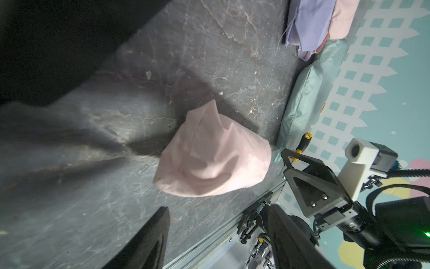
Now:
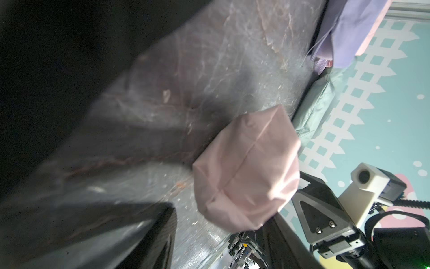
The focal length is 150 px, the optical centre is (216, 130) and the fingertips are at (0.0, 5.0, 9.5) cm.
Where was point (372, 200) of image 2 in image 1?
[365, 172]
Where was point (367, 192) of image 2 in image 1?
[359, 164]
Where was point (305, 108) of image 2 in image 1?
[295, 93]
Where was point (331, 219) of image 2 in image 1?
[324, 192]
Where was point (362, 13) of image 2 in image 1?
[317, 1]
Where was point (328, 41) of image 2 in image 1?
[294, 29]
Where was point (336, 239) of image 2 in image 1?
[330, 211]
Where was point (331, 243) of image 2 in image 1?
[326, 215]
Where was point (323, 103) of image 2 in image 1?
[310, 87]
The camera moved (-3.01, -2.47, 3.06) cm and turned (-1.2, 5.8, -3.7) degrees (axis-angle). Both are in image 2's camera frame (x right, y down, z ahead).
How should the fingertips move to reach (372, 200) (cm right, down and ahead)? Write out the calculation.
Match in image 1: (365, 172)
Lens distortion: small
Without the rotation = (365, 172) rotated by (1.2, -5.8, 3.7) degrees = (334, 173)
Disparity in x = 334 − 372 = -38 px
Pixels from centre = 334 − 216 = 118 px
Depth = (focal length × move right − pixels from centre × move ahead) ÷ disparity = (150 × (-3.01) − 118 × 3.06) ÷ (-38) = (-451.5 − 361.08) ÷ (-38) = -812.58 ÷ (-38) = 21.4 cm
Right of the camera ≈ 22.2 cm
Down from the camera ≈ 9.3 cm
Offset = (right, down, depth) − fingertips = (22.2, 9.3, 21.4) − (0.0, 5.0, 9.5) = (22.2, 4.3, 11.9) cm
Would the fingertips close on that exact spot? no
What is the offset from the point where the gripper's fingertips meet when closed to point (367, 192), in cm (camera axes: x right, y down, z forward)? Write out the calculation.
Match in image 1: (359, 164)
Lens distortion: small
Without the rotation = (359, 164) rotated by (1.2, -5.8, 3.7) degrees = (330, 166)
Disparity in x = 330 − 367 = -37 px
Pixels from centre = 330 − 216 = 114 px
Depth = (focal length × move right − pixels from centre × move ahead) ÷ disparity = (150 × (-3.01) − 114 × 3.06) ÷ (-37) = (-451.5 − 348.84) ÷ (-37) = -800.34 ÷ (-37) = 21.6 cm
Right of the camera ≈ 21.7 cm
Down from the camera ≈ 8.3 cm
Offset = (right, down, depth) − fingertips = (21.7, 8.3, 21.6) − (0.0, 5.0, 9.5) = (21.7, 3.3, 12.1) cm
Would the fingertips close on that exact spot? no
